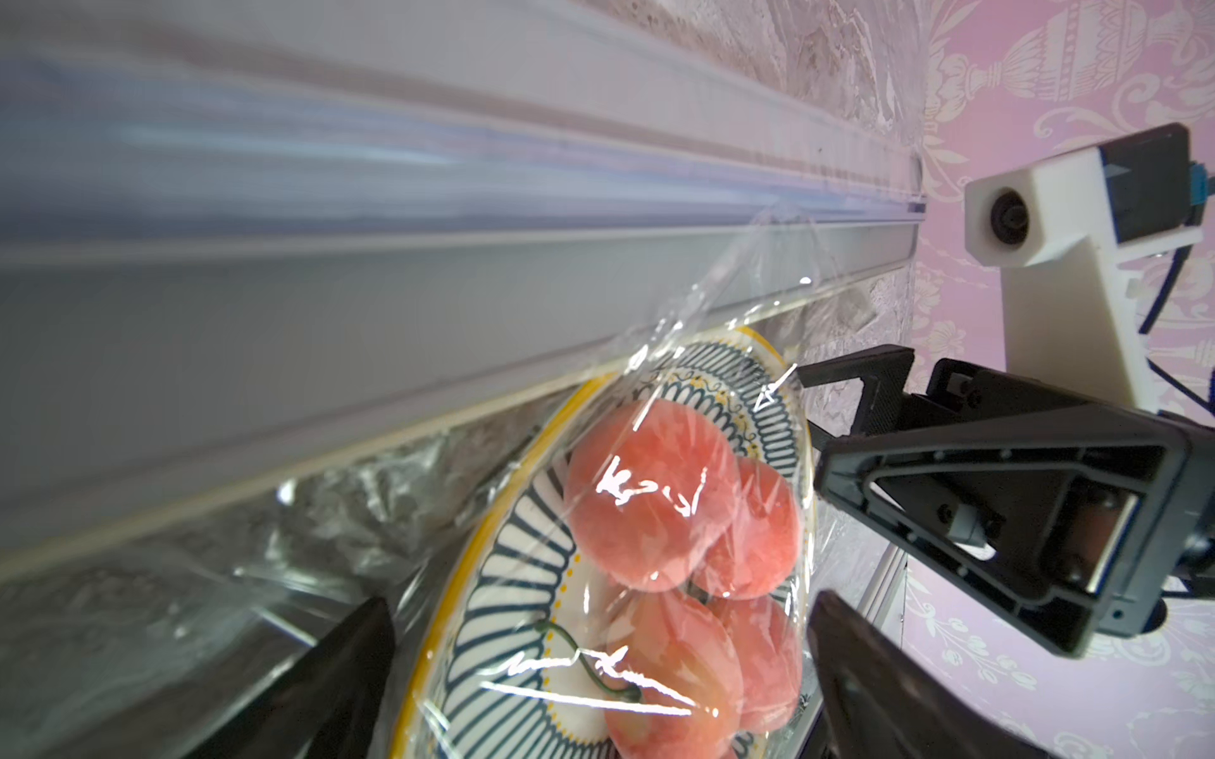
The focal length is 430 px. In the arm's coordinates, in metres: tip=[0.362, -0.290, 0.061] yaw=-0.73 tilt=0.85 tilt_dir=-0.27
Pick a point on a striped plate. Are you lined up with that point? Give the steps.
Striped plate: pixel (483, 707)
Where the gripper would land if lowered straight down: (517, 554)
Gap right in the image ~ -0.010 m
Gap up in the image ~ -0.041 m
Image right, in the arm's axes = (cos(yaw), sin(yaw)) = (cos(-0.73), sin(-0.73)) = (0.745, -0.667)
Image up, in the arm's axes = (-sin(yaw), cos(yaw)) = (0.667, 0.745)
Move = gap right * image right + gap up * image up = -0.010 * (0.745, -0.667) + (-0.041) * (0.667, 0.745) = (-0.035, -0.024) m
New position = tip + move = (0.362, -0.290) + (-0.035, -0.024) = (0.327, -0.314) m
Length of the move = sqrt((-0.035)**2 + (-0.024)**2) = 0.042 m
Lined up (within 0.02 m)? 0.042 >= 0.02, so no
